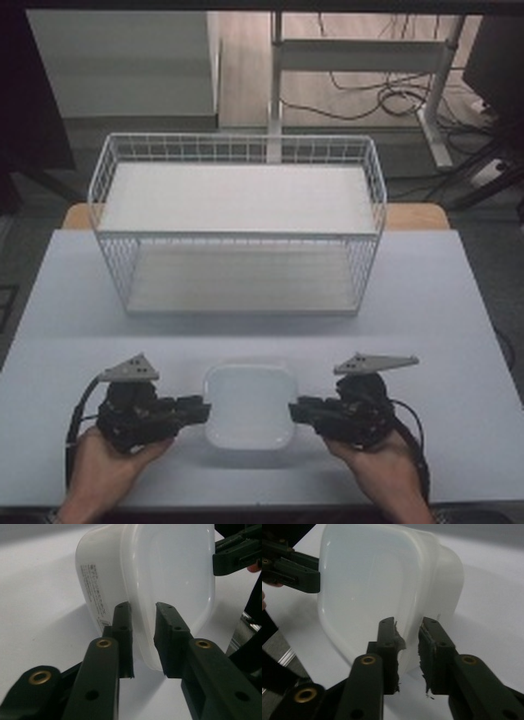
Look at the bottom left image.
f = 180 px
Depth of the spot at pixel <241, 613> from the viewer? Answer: Around 32 cm
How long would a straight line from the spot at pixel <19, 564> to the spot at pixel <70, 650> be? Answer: Around 10 cm
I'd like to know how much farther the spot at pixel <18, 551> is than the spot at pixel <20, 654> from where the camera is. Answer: Around 4 cm
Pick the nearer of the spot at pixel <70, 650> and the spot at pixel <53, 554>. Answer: The spot at pixel <70, 650>
